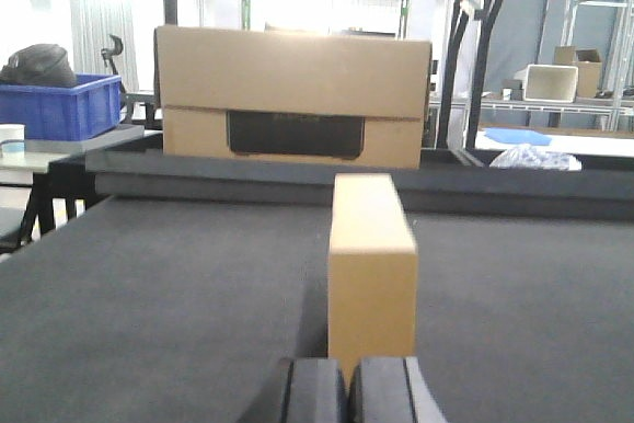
Would a 10 cm slot accommodate the larger carton at 290,99 widthwise? Answer: No
How far does the larger carton at 290,99 extend at its longest in cm? Use a full sentence. Answer: At its longest, the larger carton at 290,99 measures roughly 48.9 cm.
In this picture, how far from the camera is the larger carton at 290,99 in cm? Use a full sentence. Answer: From the lens, the larger carton at 290,99 is about 96.2 cm away.
Give me the range from the camera to the package at 372,275. Answer in cm. Use a full sentence. Answer: Judging by eye, the package at 372,275 is 32.9 cm from the camera.
